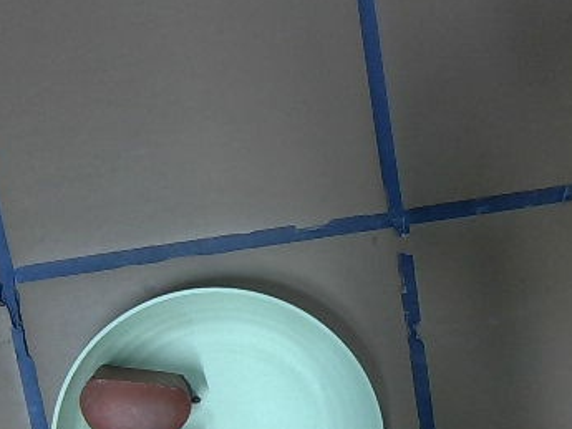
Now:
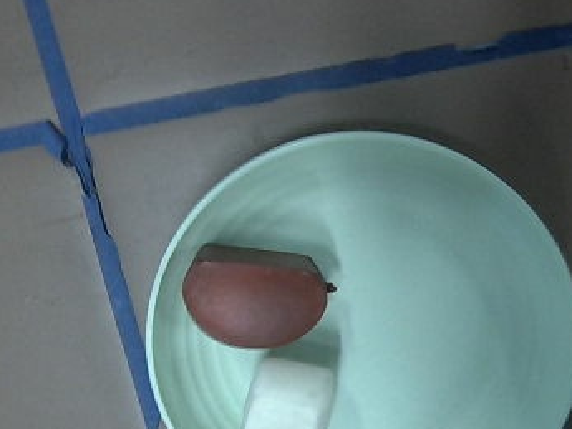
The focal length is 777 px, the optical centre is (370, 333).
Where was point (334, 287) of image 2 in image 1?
[199, 398]
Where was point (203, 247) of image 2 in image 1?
[100, 367]
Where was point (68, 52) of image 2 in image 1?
[7, 222]
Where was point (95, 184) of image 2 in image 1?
[21, 319]
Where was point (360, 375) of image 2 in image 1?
out of view
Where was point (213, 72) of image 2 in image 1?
[115, 239]
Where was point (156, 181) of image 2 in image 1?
[69, 316]
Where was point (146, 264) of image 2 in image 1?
[56, 379]
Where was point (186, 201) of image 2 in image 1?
[91, 332]
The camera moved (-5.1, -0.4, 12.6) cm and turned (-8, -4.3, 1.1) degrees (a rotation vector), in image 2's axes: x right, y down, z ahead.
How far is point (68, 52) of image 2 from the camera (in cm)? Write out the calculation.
Match in image 1: (7, 222)
Lens distortion: small
Corrected for the turn = (7, 222) rotated by (8, 4.3, -1.1) degrees = (63, 120)
Parallax in y = 120 - 52 = 68 px
Pixels from centre = 120 - 333 = -213 px
Depth = (focal length * move down - pixels from centre * move ahead) / parallax = (777 * (-0.4) - (-213) * 12.6) / 68 = (-310.8 - (-2683.8)) / 68 = 2373 / 68 = 34.9 cm
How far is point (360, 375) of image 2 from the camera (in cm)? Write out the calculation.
Match in image 1: out of view, so can't triangulate
Estimated depth: about 39.0 cm
